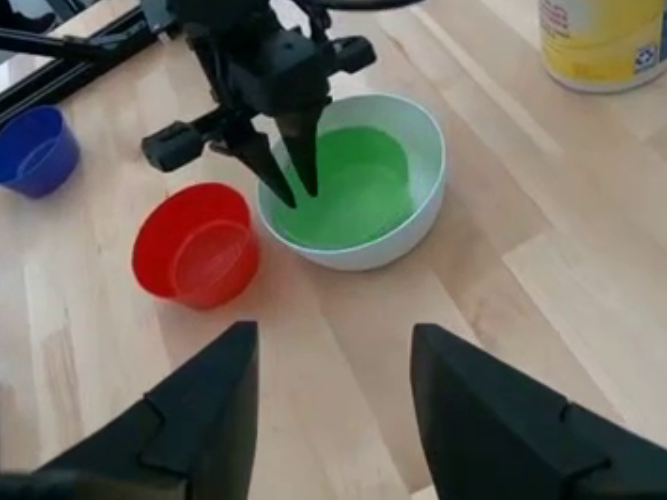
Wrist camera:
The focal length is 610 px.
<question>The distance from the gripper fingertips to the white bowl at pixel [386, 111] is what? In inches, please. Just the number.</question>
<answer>17.5</answer>
